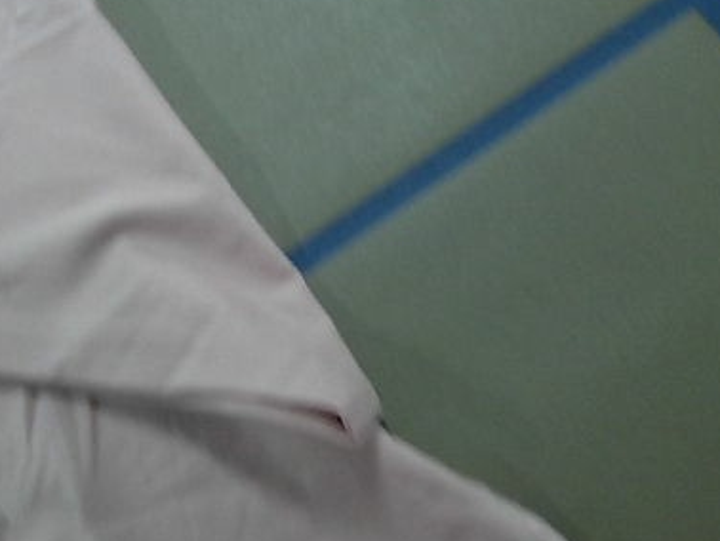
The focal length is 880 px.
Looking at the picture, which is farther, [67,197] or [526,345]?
[67,197]

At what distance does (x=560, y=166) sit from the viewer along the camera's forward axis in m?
0.290

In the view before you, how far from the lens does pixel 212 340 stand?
0.939 feet

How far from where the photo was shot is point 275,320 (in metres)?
0.286

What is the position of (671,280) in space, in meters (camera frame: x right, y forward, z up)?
(0.093, 0.273, -0.003)

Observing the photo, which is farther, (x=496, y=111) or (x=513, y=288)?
(x=496, y=111)

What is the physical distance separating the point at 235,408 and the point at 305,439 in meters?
0.025

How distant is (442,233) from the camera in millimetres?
288

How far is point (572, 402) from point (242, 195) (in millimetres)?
127

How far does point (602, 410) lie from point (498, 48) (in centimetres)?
12.7

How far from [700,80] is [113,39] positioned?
8.30 inches

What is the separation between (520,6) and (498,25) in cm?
1.1

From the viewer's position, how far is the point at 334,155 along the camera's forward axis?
303mm

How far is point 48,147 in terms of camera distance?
1.048ft

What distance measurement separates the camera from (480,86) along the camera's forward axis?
0.995 feet

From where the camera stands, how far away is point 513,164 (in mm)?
292

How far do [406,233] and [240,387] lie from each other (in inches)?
2.88

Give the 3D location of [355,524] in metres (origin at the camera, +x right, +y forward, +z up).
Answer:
(-0.002, 0.260, -0.074)

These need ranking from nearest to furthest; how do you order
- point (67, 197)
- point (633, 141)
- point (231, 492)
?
point (231, 492) → point (633, 141) → point (67, 197)

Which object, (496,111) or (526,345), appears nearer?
(526,345)

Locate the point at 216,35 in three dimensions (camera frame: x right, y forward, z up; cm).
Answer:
(-5.4, 32.6, 8.9)

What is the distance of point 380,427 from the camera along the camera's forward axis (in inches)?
10.50

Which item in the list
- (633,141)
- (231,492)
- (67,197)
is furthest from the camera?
(67,197)
